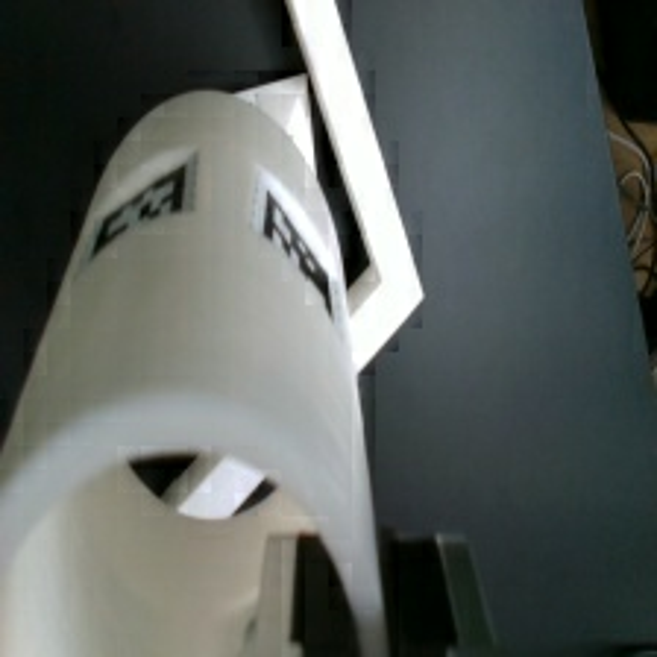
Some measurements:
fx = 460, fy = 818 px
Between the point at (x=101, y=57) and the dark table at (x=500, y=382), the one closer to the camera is the point at (x=101, y=57).
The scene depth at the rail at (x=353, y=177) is 0.264 metres.
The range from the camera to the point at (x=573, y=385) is 0.342 metres.
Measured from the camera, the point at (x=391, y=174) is 0.298 metres away.
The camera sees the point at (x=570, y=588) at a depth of 0.369 metres.
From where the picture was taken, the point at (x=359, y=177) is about 0.264 metres away.
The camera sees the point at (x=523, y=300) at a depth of 0.326 metres.
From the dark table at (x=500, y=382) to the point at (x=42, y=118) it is 0.305 metres.
